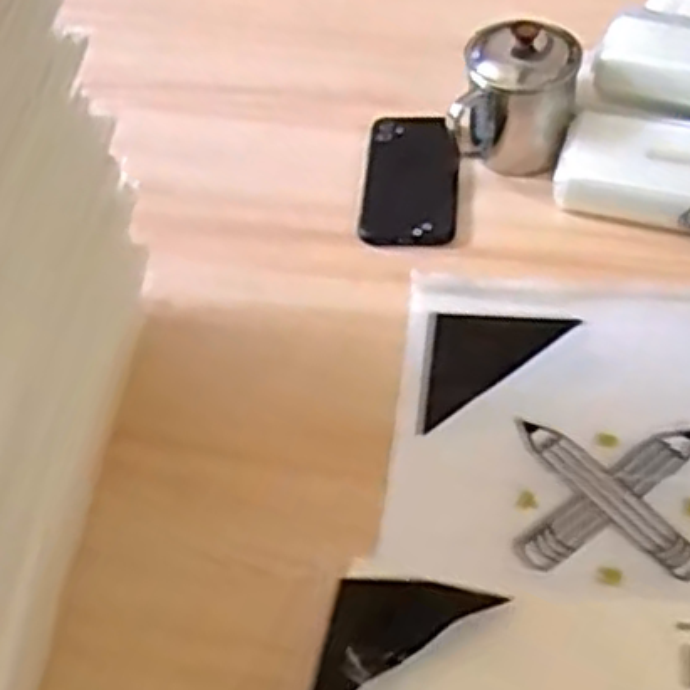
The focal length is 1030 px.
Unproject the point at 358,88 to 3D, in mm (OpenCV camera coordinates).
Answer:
(12, -220, 884)

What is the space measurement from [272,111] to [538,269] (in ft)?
0.858

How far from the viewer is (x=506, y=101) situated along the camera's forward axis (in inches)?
31.09

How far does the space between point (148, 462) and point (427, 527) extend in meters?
0.192

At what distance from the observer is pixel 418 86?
88.2 centimetres

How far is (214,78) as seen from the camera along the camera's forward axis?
86.1 centimetres

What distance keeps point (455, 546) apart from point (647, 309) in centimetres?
23.4

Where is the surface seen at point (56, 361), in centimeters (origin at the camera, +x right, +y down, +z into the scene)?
(-15.2, 0.9, 55.4)

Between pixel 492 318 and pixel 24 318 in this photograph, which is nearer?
pixel 24 318

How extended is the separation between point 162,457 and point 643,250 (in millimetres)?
376

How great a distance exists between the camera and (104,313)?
2.058 feet

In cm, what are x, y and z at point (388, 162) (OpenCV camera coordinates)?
(3.6, -14.8, 83.1)

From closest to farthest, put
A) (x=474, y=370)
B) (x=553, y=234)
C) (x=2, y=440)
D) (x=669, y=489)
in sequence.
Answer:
1. (x=2, y=440)
2. (x=669, y=489)
3. (x=474, y=370)
4. (x=553, y=234)

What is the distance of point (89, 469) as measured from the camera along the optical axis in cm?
62.0

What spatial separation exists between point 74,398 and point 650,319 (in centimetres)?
39.2

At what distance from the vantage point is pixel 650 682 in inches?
20.71

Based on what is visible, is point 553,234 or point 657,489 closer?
point 657,489

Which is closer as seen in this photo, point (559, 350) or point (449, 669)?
point (449, 669)

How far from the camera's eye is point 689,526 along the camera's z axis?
610mm

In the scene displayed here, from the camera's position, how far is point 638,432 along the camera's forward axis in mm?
658

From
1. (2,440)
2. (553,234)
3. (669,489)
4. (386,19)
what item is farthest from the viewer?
(386,19)

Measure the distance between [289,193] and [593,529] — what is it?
0.354 metres

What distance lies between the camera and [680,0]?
0.846 meters
